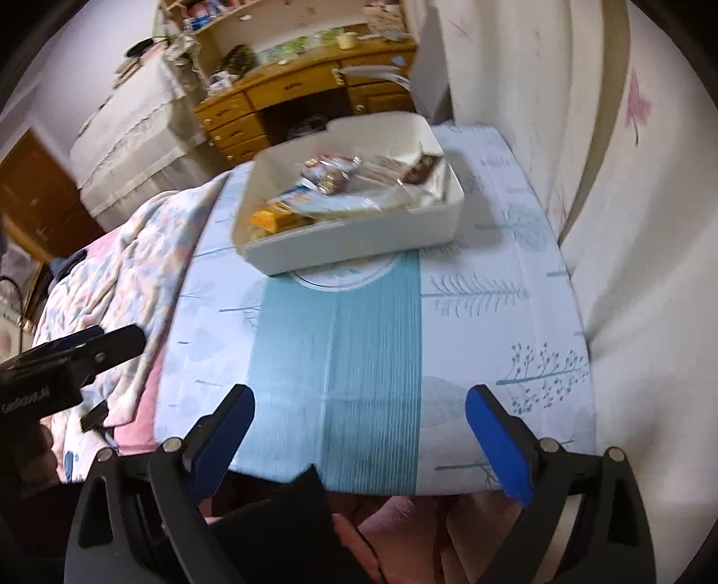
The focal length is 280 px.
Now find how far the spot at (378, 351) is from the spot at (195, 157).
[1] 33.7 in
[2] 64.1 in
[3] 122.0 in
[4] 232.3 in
2
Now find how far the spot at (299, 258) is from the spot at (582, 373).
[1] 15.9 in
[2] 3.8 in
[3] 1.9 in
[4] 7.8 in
1
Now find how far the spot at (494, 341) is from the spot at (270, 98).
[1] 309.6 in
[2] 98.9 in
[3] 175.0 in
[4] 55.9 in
4
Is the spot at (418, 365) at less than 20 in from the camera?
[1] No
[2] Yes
2
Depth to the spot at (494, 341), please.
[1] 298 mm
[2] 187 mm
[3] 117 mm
1
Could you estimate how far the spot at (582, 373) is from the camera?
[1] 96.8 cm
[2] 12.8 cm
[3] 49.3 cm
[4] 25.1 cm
4
